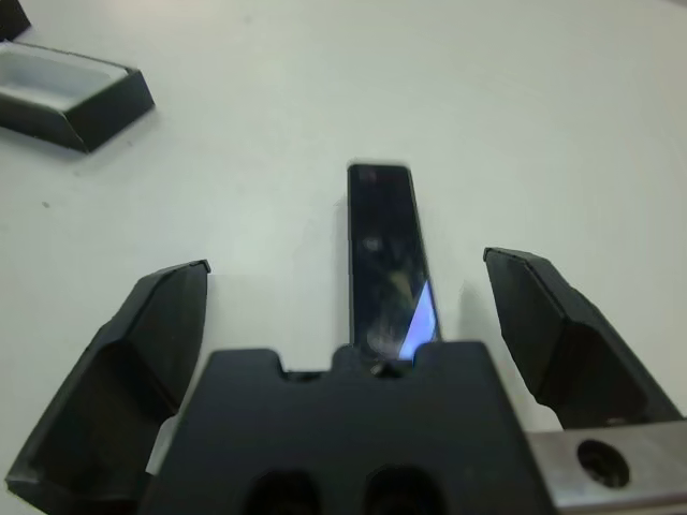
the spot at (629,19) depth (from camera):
12.5 inches
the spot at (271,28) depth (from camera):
9.7 inches
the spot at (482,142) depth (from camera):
7.0 inches
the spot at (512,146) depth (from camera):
7.0 inches
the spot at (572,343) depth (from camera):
2.8 inches
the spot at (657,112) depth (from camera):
8.3 inches
